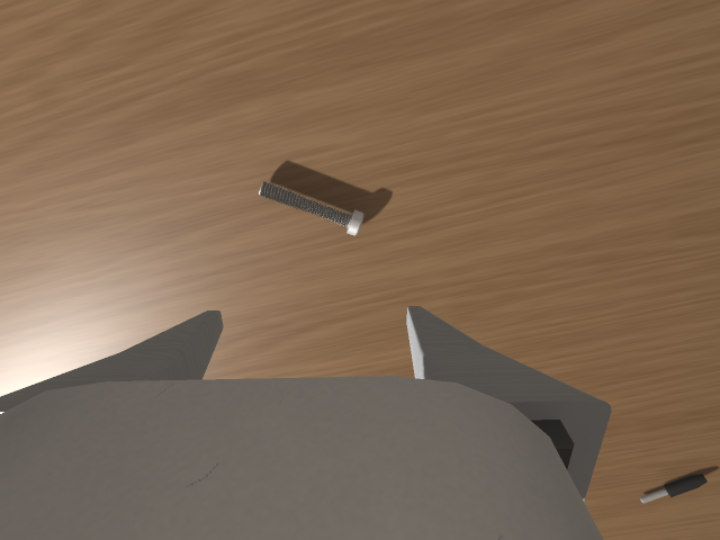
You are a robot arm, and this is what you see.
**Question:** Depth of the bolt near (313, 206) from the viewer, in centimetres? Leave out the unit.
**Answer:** 20.3

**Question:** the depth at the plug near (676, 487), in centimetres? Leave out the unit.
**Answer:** 28.1

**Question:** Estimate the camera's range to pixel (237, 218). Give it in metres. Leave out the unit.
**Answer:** 0.215

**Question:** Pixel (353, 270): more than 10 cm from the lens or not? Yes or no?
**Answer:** yes

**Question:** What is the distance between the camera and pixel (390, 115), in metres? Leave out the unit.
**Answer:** 0.194

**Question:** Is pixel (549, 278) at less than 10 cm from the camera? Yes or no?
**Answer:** no

